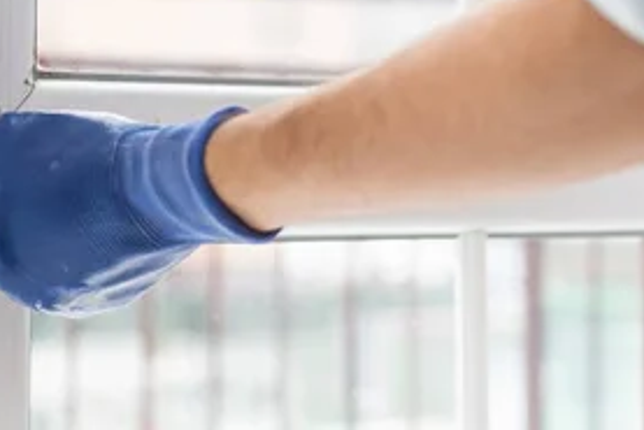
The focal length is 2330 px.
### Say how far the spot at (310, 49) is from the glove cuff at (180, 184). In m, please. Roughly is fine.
0.3

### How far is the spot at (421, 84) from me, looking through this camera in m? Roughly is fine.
1.1

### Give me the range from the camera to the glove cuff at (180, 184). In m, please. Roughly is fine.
1.2

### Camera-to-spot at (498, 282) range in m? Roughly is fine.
1.6

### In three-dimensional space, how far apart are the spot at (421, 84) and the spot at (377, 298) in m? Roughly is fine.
0.5

